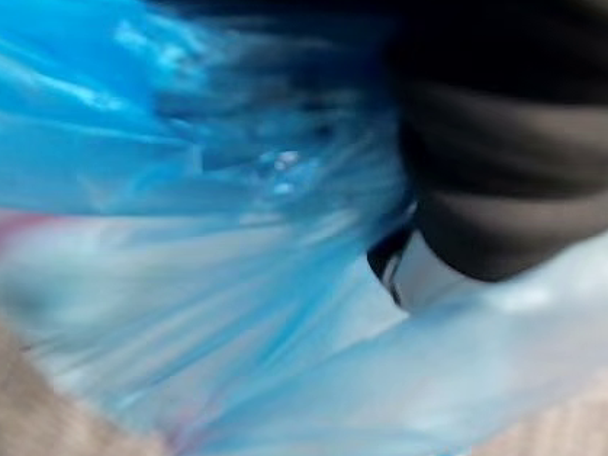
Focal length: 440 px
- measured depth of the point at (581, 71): 0.048 m
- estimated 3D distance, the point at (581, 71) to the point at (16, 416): 0.649 m
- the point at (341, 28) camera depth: 0.063 m
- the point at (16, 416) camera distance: 0.526 m
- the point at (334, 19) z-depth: 0.061 m
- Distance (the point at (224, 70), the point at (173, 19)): 0.010 m
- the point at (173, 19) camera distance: 0.073 m
